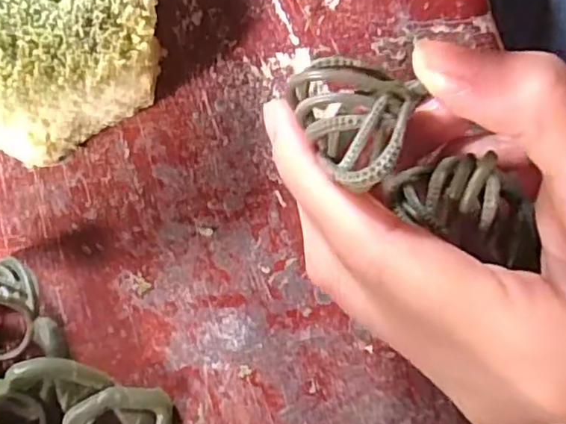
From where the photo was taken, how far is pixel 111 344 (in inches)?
6.85

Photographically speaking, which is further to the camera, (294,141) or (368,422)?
(368,422)

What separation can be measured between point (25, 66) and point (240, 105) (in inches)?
2.78

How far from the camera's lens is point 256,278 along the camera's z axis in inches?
7.16

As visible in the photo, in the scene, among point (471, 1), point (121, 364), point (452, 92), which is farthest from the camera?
point (471, 1)

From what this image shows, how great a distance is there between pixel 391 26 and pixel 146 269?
113 millimetres

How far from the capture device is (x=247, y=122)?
0.616 feet

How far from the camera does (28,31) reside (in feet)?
0.46

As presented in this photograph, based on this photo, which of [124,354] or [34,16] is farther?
[124,354]

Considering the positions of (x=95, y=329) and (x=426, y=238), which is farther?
(x=95, y=329)

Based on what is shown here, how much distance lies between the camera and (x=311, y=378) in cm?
18.0

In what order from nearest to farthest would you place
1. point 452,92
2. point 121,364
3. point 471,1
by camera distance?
point 452,92 → point 121,364 → point 471,1

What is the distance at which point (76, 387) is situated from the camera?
0.16 m

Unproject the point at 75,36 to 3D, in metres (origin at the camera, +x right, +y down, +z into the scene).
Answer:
(-0.054, -0.045, 0.143)

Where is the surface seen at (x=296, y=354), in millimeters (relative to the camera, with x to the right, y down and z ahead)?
(3, 40, 181)

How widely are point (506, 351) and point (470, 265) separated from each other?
0.02 m

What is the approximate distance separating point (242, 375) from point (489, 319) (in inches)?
3.06

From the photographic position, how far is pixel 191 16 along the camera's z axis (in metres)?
0.19

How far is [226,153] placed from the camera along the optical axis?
186 millimetres

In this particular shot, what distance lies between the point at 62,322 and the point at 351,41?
12.8 cm

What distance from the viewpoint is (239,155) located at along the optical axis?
18.6cm

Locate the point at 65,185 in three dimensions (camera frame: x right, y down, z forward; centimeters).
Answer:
(-6.9, -0.8, 17.7)
